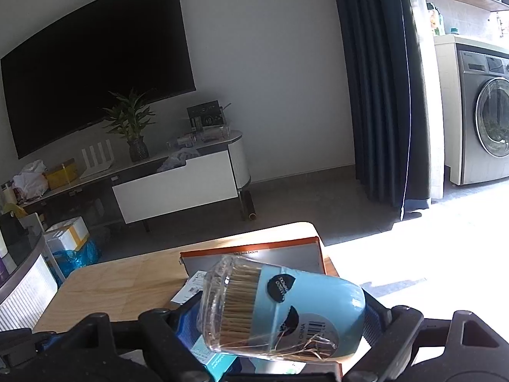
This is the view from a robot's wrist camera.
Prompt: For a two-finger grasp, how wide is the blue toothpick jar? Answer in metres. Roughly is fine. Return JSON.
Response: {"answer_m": 0.04}

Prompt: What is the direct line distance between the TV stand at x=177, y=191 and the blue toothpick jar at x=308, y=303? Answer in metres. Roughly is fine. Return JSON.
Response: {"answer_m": 1.26}

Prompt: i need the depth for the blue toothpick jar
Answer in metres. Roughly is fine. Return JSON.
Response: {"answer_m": 0.11}

